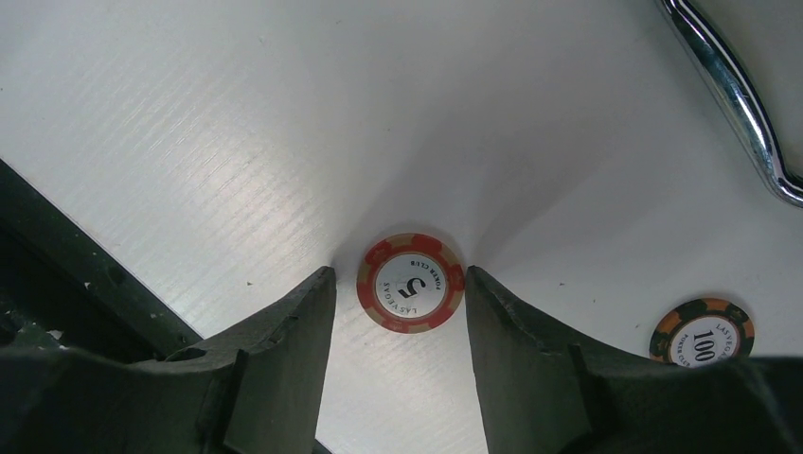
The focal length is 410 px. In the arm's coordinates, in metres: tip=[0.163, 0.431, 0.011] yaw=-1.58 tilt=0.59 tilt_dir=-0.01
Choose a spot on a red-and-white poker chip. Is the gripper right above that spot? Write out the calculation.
Red-and-white poker chip: at (411, 279)
Going straight down, the gripper lands at: (400, 269)
Offset right in the picture ~ 0.004 m
Offset up in the picture ~ -0.004 m
Picture right, in the arm's axes = (cos(yaw), sin(yaw)) = (cos(-1.58), sin(-1.58)) = (-0.009, -1.000)
Picture up, in the arm's axes = (-sin(yaw), cos(yaw)) = (1.000, -0.009)
Move = offset right * picture right + offset up * picture up = 0.004 * (-0.009, -1.000) + (-0.004) * (1.000, -0.009) = (-0.004, -0.004) m
Goal = tip + move = (0.163, 0.431) + (-0.004, -0.004) = (0.159, 0.427) m
Length of the move = sqrt((-0.004)**2 + (-0.004)**2) = 0.006 m
Lined up (within 0.02 m)? 0.006 < 0.02, so yes
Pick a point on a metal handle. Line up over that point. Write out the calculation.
Metal handle: at (723, 73)
Going straight down, the gripper lands at: (400, 269)
Offset right in the picture ~ 0.101 m
Offset up in the picture ~ 0.068 m
Picture right, in the arm's axes = (cos(yaw), sin(yaw)) = (cos(-1.58), sin(-1.58)) = (-0.009, -1.000)
Picture up, in the arm's axes = (-sin(yaw), cos(yaw)) = (1.000, -0.009)
Move = offset right * picture right + offset up * picture up = 0.101 * (-0.009, -1.000) + 0.068 * (1.000, -0.009) = (0.067, -0.102) m
Goal = tip + move = (0.163, 0.431) + (0.067, -0.102) = (0.230, 0.329) m
Length of the move = sqrt(0.067**2 + (-0.102)**2) = 0.122 m
Lined up to begin with (within 0.02 m)? 0.122 >= 0.02, so no
